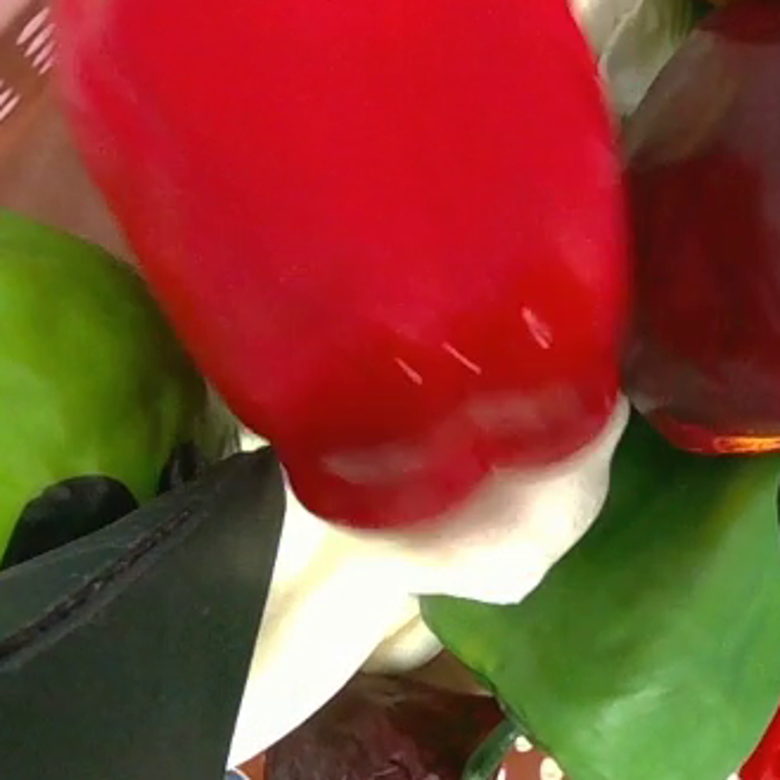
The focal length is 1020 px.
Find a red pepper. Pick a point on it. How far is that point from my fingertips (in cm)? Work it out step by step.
Where the fingertips would meet: pixel (525, 478), depth ≈ 14.9 cm
Red pepper: pixel (330, 72), depth ≈ 11.2 cm
Ahead = object depth − fingertip depth = 11.2 − 14.9 = -3.7 cm
Right of the fingertips ≈ -2.1 cm
Down from the fingertips ≈ -4.9 cm
Straight-line distance = √(ahead² + right² + down²) = √((-3.7)² + (-2.1)² + (-4.9)²) = 6.5 cm
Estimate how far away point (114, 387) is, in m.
0.128
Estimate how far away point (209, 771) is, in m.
0.118
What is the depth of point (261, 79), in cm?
11.0
